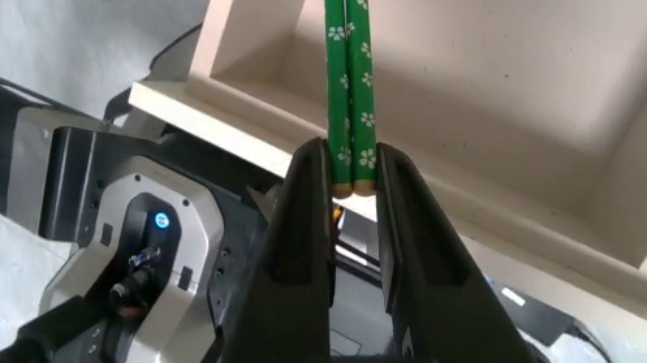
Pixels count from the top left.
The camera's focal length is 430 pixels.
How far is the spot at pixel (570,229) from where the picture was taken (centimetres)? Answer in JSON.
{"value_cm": 31.7}
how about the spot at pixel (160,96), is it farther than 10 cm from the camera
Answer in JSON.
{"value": true}
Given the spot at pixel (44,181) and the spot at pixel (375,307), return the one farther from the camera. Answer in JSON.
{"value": "spot at pixel (44,181)"}
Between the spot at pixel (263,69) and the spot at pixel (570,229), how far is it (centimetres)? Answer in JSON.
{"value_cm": 29.9}
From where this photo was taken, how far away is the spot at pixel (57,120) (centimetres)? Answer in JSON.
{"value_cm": 44.8}
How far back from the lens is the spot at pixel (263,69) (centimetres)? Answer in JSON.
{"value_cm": 41.6}
